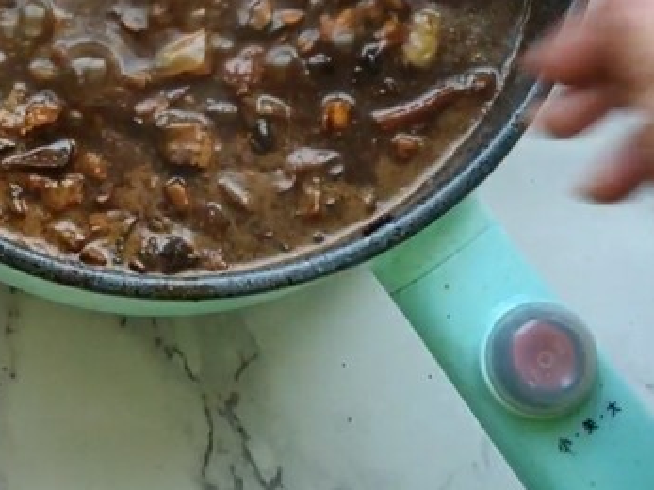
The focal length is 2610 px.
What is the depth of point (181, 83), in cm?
65.5
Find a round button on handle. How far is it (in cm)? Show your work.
Pixel: (539, 360)
Edges: (502, 317), (579, 404)
Apparent size = √((579 − 502)² + (404 − 317)²) = 116 px
Real size ≈ 2.7 cm
Distance = focal length × real size ÷ apparent size = 2610 × 2.7 ÷ 116 = 60.8 cm
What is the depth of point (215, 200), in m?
0.65
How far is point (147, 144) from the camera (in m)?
0.65
